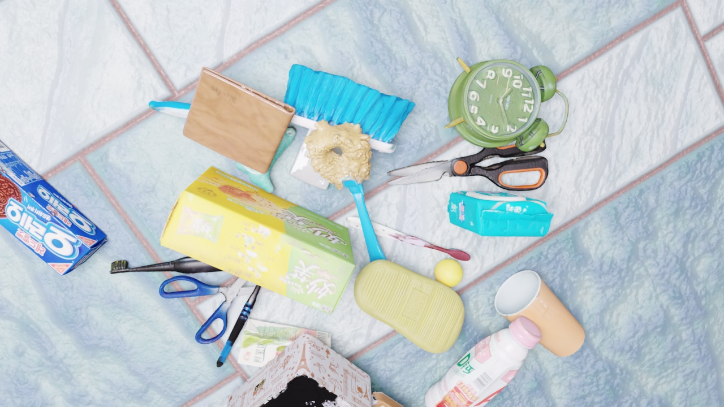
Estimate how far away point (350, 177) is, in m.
0.65
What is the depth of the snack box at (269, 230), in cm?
63.7
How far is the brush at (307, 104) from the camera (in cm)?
64.3
